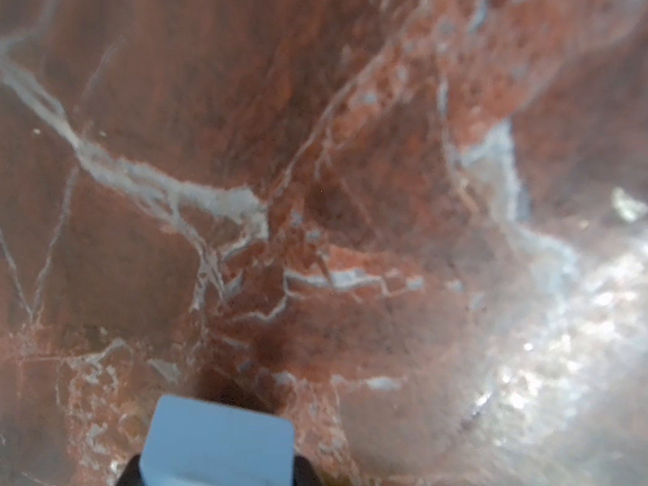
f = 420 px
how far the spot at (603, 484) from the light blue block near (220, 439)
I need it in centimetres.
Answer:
7.8
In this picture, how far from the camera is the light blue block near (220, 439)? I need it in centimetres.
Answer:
8.1
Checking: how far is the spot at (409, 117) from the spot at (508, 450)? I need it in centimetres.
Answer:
7.0
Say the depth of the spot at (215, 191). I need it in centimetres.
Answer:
8.0
